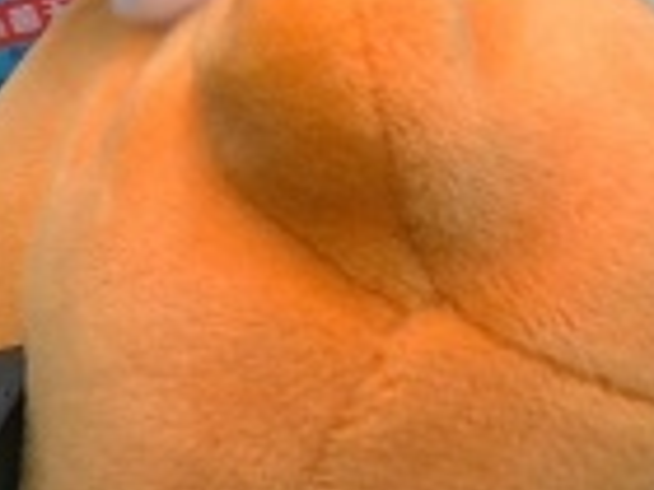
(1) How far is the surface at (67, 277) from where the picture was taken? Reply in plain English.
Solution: In this image, the depth of the surface at (67, 277) is roughly 0.078 m.
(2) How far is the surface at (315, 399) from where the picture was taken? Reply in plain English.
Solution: In this image, the depth of the surface at (315, 399) is roughly 0.070 m.
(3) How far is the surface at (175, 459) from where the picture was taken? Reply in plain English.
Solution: In this image, the depth of the surface at (175, 459) is roughly 0.071 m.
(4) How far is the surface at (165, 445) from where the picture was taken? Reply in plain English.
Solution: In this image, the depth of the surface at (165, 445) is roughly 0.071 m.
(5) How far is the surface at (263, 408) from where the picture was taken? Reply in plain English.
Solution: In this image, the depth of the surface at (263, 408) is roughly 0.071 m.
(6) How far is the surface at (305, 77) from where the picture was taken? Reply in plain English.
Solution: In this image, the depth of the surface at (305, 77) is roughly 0.070 m.
